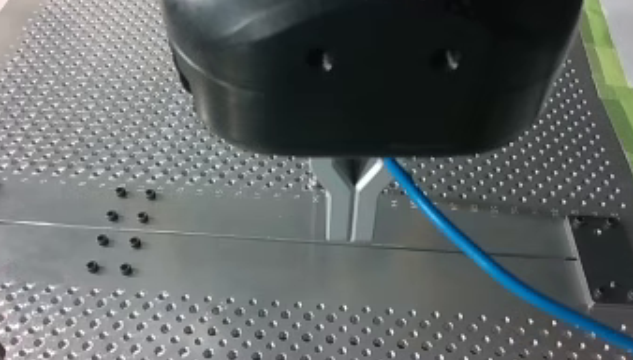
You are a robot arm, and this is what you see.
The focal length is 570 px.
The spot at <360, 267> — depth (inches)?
20.6 in
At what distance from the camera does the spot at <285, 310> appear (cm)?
49.1 cm
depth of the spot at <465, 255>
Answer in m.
0.537 m
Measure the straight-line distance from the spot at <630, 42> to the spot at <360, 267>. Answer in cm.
53.2 cm
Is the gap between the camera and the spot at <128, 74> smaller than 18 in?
No
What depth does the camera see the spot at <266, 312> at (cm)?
49.0 cm
